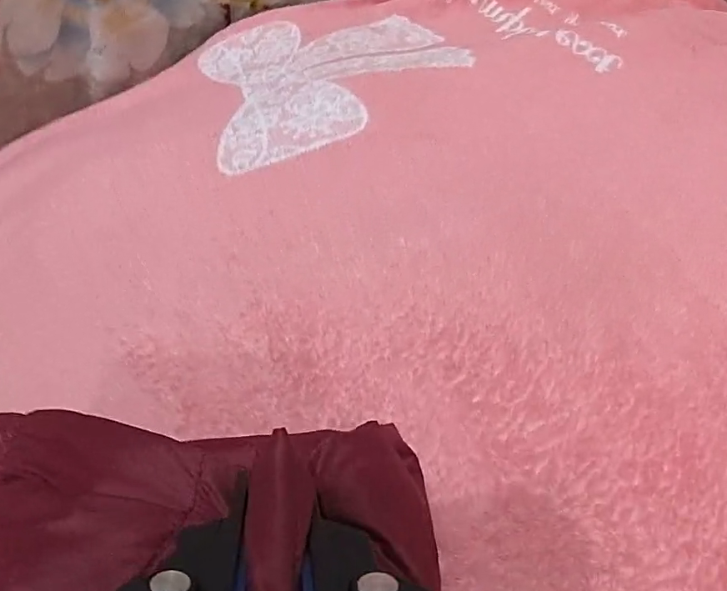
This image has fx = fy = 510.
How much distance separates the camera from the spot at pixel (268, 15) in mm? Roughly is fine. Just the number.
493

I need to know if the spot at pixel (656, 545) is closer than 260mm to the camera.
Yes

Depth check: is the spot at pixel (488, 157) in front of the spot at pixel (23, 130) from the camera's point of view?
Yes

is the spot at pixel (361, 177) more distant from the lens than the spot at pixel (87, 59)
No

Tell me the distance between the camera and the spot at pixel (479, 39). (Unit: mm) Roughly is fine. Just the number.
394

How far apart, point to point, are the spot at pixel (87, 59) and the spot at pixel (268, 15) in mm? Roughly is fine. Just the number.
200

